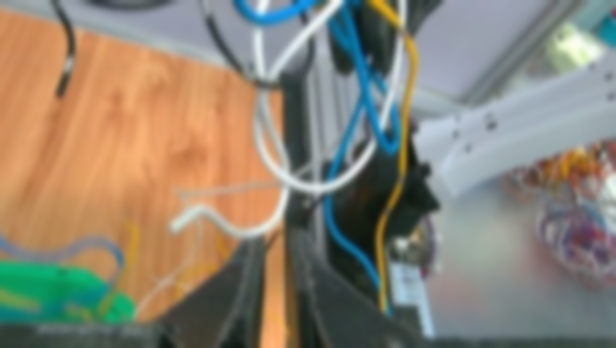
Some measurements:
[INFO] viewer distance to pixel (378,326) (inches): 3.1
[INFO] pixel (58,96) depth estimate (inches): 19.2
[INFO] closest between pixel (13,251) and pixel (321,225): pixel (13,251)
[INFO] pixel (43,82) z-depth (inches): 20.0
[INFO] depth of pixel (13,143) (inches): 17.8
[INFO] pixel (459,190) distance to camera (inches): 17.4
